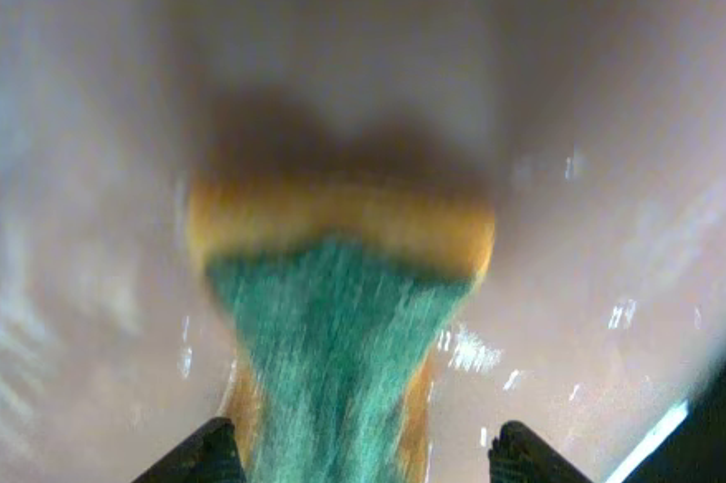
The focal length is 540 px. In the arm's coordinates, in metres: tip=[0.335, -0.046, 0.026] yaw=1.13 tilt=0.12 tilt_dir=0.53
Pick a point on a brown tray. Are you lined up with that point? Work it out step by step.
Brown tray: at (81, 207)
Going straight down, the gripper lands at: (353, 377)
Error right in the image ≈ -0.051 m
Error up in the image ≈ 0.035 m
Image right, in the arm's axes = (cos(yaw), sin(yaw)) = (cos(1.13), sin(1.13)) = (0.427, 0.904)
Image up, in the arm's axes = (-sin(yaw), cos(yaw)) = (-0.904, 0.427)
Move = error right × image right + error up × image up = -0.051 × (0.427, 0.904) + 0.035 × (-0.904, 0.427) = (-0.053, -0.031) m
Goal = tip + move = (0.335, -0.046) + (-0.053, -0.031) = (0.282, -0.077) m
Distance to move = √((-0.053)² + (-0.031)²) = 0.061 m
Lined up (within 0.02 m)? 0.061 ≥ 0.02, so no
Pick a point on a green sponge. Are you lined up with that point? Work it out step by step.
Green sponge: at (328, 406)
Going straight down, the gripper lands at: (353, 377)
Error right in the image ≈ -0.006 m
Error up in the image ≈ -0.007 m
Image right, in the arm's axes = (cos(yaw), sin(yaw)) = (cos(1.13), sin(1.13)) = (0.427, 0.904)
Image up, in the arm's axes = (-sin(yaw), cos(yaw)) = (-0.904, 0.427)
Move = error right × image right + error up × image up = -0.006 × (0.427, 0.904) + (-0.007) × (-0.904, 0.427) = (0.004, -0.008) m
Goal = tip + move = (0.335, -0.046) + (0.004, -0.008) = (0.339, -0.054) m
Distance to move = √(0.004² + (-0.008)²) = 0.009 m
Lined up (within 0.02 m)? 0.009 < 0.02, so yes
